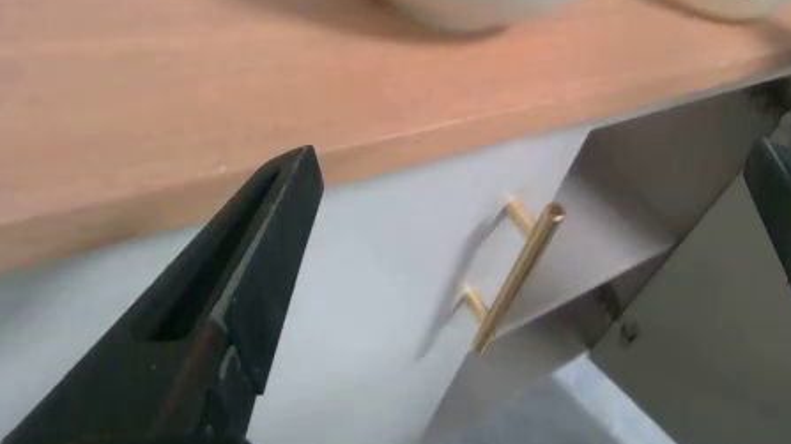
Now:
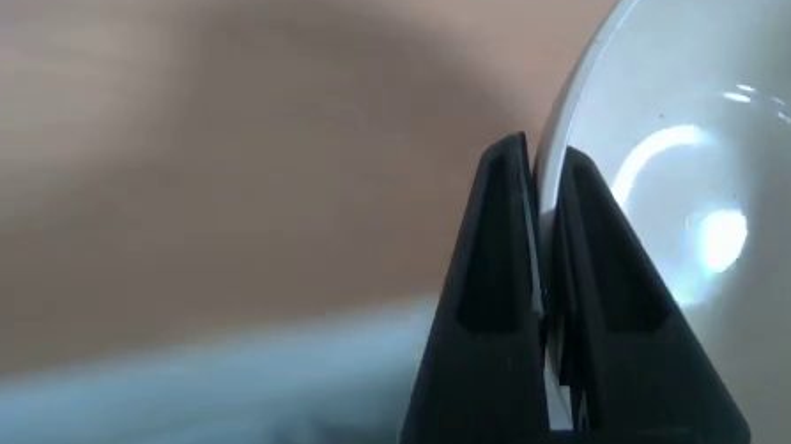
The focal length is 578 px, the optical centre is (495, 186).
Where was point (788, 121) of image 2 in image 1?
out of view
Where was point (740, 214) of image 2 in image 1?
out of view
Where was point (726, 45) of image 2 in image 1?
out of view
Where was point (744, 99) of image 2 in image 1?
out of view
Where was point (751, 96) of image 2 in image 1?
out of view
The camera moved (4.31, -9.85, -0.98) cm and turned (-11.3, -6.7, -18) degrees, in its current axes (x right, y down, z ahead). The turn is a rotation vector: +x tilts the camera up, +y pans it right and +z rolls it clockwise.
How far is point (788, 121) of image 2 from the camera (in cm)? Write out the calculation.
Match in image 1: out of view, so can't triangulate
Depth: about 17.1 cm
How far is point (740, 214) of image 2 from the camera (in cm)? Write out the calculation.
Match in image 1: out of view, so can't triangulate
Depth: about 17.7 cm
